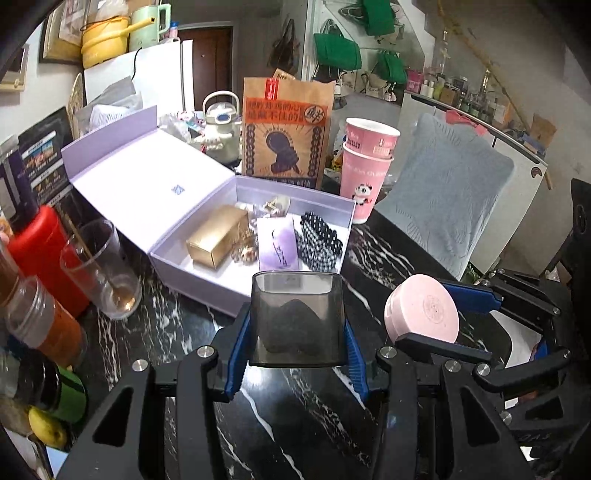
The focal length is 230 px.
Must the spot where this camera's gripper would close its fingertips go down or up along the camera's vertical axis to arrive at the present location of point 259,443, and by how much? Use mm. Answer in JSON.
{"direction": "down", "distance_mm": 147}

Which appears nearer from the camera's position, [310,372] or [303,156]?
[310,372]

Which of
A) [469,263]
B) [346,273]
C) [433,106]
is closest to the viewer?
[346,273]

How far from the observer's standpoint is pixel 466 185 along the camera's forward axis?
0.637 metres

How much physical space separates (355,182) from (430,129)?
658 millimetres

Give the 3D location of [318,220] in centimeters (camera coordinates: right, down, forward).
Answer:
(3.7, -4.5, 35.1)

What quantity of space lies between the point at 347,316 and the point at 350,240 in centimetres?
28.0

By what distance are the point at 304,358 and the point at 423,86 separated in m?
1.878

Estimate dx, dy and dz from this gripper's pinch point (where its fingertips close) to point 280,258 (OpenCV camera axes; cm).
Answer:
(-1.8, -2.4, 15.5)

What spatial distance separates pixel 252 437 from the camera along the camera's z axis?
157 mm

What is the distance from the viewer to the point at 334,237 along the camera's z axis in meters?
0.328

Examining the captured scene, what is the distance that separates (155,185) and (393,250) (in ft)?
1.308

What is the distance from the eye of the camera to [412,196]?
0.787 metres

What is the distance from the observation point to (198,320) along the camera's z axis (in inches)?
9.68

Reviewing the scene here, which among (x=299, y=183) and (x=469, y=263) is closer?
(x=299, y=183)

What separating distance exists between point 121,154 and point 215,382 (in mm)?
414

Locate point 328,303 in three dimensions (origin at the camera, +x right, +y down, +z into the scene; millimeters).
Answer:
(15, 23, 96)

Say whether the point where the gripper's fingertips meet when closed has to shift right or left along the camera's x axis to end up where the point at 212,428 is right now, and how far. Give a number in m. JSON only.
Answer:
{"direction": "left", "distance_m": 0.023}

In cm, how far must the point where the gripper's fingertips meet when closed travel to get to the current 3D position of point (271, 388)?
12.6

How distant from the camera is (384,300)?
0.284m

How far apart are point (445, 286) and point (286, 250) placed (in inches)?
7.90

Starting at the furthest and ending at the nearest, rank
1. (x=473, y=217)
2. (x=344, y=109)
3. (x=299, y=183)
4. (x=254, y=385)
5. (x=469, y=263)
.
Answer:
1. (x=344, y=109)
2. (x=469, y=263)
3. (x=473, y=217)
4. (x=299, y=183)
5. (x=254, y=385)

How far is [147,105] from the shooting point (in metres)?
0.671

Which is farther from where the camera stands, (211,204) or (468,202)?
(468,202)

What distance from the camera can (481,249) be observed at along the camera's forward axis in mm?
1198

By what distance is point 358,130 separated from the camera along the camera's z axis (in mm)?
287

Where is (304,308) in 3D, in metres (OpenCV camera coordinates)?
(0.004, 0.025, 0.093)
